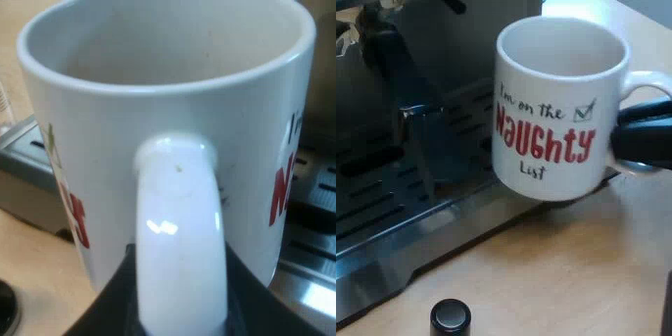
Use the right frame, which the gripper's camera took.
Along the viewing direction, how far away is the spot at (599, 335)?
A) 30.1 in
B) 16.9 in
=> B)
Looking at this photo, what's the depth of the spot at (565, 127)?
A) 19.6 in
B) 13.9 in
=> B)
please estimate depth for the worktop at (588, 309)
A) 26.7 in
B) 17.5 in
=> B)
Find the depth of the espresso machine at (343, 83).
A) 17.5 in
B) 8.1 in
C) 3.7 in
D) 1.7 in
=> A)
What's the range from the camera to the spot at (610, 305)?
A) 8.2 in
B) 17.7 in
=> B)
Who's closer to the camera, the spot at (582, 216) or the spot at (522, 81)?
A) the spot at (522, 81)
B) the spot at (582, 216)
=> A)
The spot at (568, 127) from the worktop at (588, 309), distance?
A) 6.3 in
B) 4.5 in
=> A)
